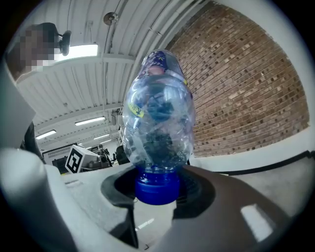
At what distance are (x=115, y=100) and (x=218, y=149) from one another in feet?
10.713

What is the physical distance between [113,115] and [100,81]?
1.720 m

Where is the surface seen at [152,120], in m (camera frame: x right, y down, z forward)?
(-0.005, -0.005, 0.065)

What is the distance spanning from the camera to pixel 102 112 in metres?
2.590

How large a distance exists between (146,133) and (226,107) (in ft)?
3.652

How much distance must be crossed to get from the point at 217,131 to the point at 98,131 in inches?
210.35

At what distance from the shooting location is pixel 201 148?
45.07 inches

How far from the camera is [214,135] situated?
0.928 meters

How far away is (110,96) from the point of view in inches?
85.11

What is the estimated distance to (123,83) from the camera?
198.7 centimetres

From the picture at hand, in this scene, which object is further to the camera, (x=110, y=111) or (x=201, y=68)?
(x=110, y=111)

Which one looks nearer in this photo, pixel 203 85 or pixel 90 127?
pixel 203 85

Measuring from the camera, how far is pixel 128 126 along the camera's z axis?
0.071 meters

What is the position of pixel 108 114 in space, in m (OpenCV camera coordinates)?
(-2.294, -0.547, 3.064)

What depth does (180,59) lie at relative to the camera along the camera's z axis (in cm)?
97.3

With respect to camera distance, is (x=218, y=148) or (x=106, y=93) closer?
(x=218, y=148)

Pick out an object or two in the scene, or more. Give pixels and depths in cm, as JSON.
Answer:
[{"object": "cap", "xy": [158, 189], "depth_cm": 5.7}, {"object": "bottle", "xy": [159, 123], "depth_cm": 6.6}]

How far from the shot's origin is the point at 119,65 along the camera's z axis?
1.372 metres
